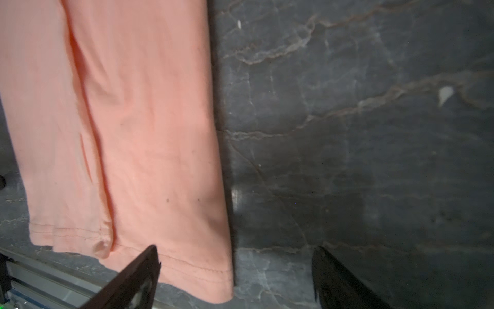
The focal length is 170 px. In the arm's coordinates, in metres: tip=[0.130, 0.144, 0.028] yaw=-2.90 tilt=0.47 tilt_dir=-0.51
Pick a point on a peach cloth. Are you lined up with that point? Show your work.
Peach cloth: at (105, 72)
Going straight down, the gripper lands at: (246, 231)
Error right in the image ≈ -0.105 m
Error up in the image ≈ 0.101 m
Image right, in the arm's axes = (cos(yaw), sin(yaw)) = (cos(-2.90), sin(-2.90)) = (-0.971, -0.239)
Image up, in the arm's axes = (-sin(yaw), cos(yaw)) = (0.239, -0.971)
Move = error right × image right + error up × image up = -0.105 × (-0.971, -0.239) + 0.101 × (0.239, -0.971) = (0.126, -0.073) m
New position = tip + move = (0.130, 0.144) + (0.126, -0.073) = (0.256, 0.071) m
Distance to move = √(0.126² + (-0.073)²) = 0.146 m
Lined up (within 0.02 m)? 0.146 ≥ 0.02, so no
